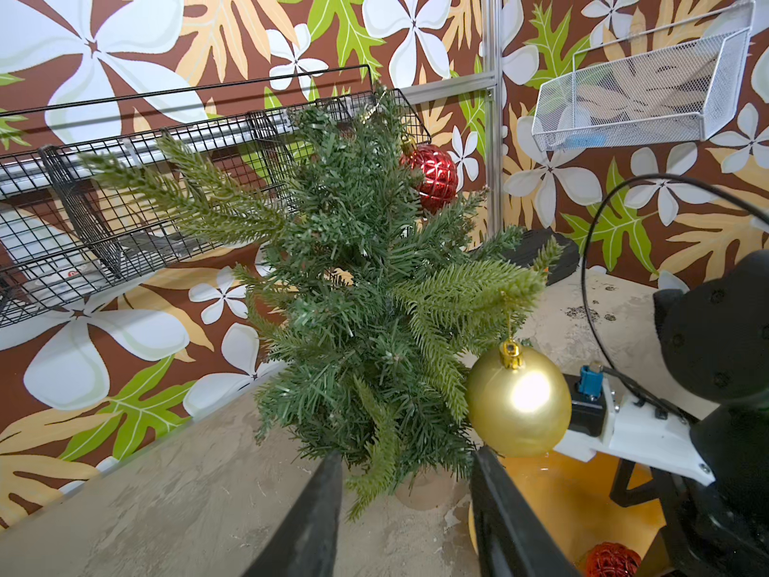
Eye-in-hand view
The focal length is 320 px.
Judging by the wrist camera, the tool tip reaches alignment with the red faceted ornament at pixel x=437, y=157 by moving up.
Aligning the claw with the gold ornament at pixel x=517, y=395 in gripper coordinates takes 5.5cm to the right and 3.3cm down.
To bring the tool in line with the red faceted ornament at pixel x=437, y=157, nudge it right.
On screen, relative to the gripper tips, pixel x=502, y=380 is higher.
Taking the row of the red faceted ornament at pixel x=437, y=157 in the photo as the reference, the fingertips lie below it.
